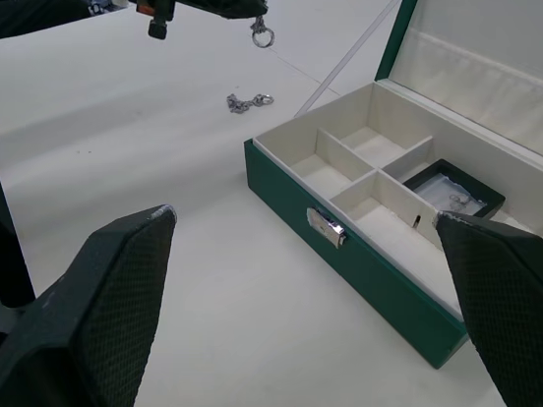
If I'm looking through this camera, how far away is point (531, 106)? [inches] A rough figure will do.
About 12 in.
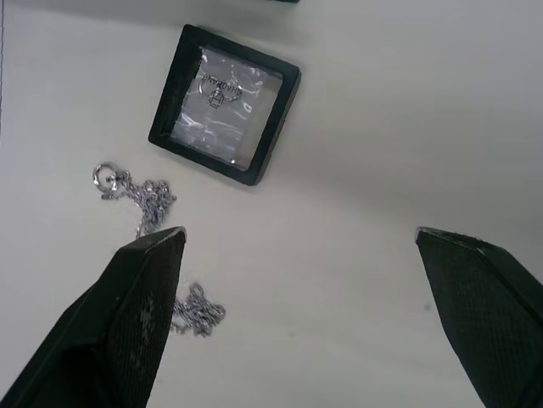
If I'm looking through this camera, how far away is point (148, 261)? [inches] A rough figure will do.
About 3 in.
